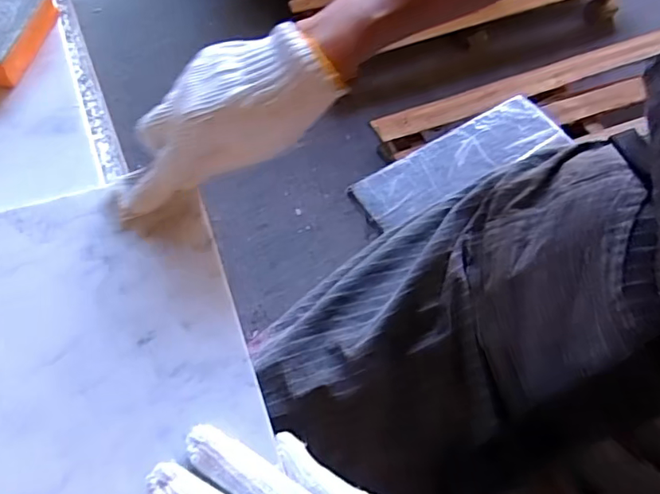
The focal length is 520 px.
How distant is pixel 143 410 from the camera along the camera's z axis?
297mm

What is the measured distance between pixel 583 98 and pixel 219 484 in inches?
52.17

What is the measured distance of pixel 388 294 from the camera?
1.479 feet

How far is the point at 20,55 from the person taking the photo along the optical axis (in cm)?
38.1

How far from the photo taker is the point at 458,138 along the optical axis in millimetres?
627

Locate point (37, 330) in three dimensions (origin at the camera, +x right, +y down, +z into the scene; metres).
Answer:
(-0.182, 0.053, 0.304)

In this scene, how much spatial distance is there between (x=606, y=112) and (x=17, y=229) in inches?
52.37

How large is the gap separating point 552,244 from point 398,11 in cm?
18.0

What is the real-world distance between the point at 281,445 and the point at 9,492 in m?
0.150

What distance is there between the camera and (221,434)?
0.292m

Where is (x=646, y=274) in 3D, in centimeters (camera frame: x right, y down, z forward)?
(16.7, 1.3, 32.8)

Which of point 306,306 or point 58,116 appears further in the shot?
point 306,306

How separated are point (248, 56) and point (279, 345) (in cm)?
24.1

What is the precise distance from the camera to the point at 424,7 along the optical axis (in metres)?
0.333

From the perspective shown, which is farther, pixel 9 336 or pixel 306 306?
pixel 306 306

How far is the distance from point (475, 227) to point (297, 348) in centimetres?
17.3

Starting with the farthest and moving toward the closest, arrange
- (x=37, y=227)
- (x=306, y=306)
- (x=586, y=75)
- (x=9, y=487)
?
(x=586, y=75)
(x=306, y=306)
(x=37, y=227)
(x=9, y=487)

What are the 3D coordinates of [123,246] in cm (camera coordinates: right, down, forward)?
(-13.9, 0.0, 33.5)

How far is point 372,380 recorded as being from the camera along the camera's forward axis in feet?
1.414

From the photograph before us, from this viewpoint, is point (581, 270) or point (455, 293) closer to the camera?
point (581, 270)

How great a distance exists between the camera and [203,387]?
1.010 feet

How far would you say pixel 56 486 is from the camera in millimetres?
273

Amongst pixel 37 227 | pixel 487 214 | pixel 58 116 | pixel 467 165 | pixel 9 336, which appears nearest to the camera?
pixel 9 336
